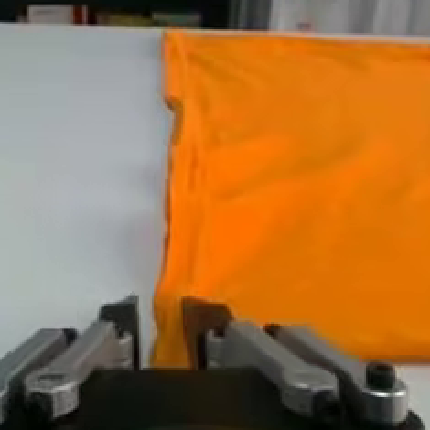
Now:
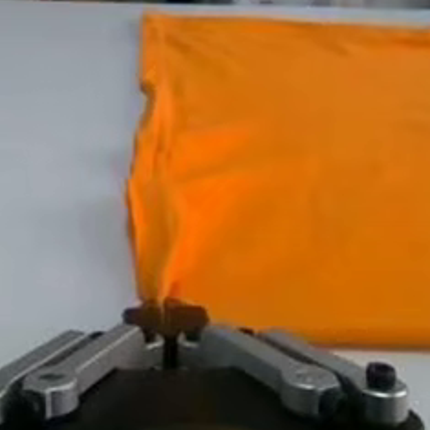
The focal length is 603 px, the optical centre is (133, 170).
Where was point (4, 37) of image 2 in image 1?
[41, 64]
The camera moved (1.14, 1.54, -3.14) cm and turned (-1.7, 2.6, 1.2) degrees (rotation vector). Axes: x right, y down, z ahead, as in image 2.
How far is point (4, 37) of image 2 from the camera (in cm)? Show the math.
Same point in image 1: (41, 64)
Lens distortion: small
Without the rotation = (41, 64) rotated by (1.7, -2.6, -1.2) degrees = (10, 47)
Disparity in y = 47 - 37 = 10 px
Pixels from centre = 47 - 170 = -123 px
Depth = (focal length * move down - pixels from centre * move ahead) / disparity = (603 * 1.54 - (-123) * (-3.14)) / 10 = (928.62 - 386.22) / 10 = 542.4 / 10 = 54.2 cm
